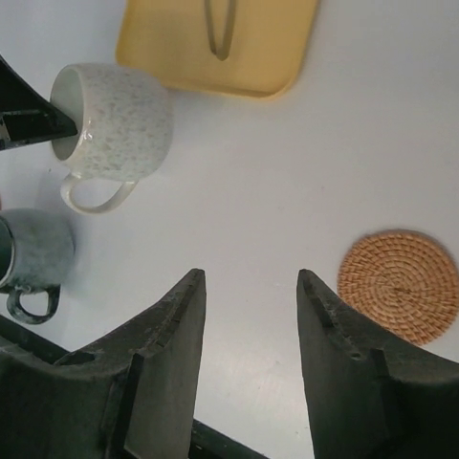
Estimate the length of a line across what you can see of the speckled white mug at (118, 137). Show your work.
Actual size ≈ 9.4 cm
Edge pixels: (59, 139), (171, 136)
Size in the image = √((171 − 59)² + (139 − 136)²) = 112 px
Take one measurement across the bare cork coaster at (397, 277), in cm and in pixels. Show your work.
Actual size ≈ 9.8 cm
Edge pixels: (353, 248), (456, 314)
Size in the image = √((456 − 353)² + (314 − 248)²) = 122 px
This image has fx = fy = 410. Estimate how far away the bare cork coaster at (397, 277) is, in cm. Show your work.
Distance = focal length × actual size / size in the image = 410 × 9.8 / 122 = 32.9 cm
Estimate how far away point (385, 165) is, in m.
0.357
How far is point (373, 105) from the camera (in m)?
0.363
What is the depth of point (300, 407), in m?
0.379
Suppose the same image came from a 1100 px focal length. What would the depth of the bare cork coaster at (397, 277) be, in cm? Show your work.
Distance = focal length × actual size / size in the image = 1100 × 9.8 / 122 = 88.4 cm
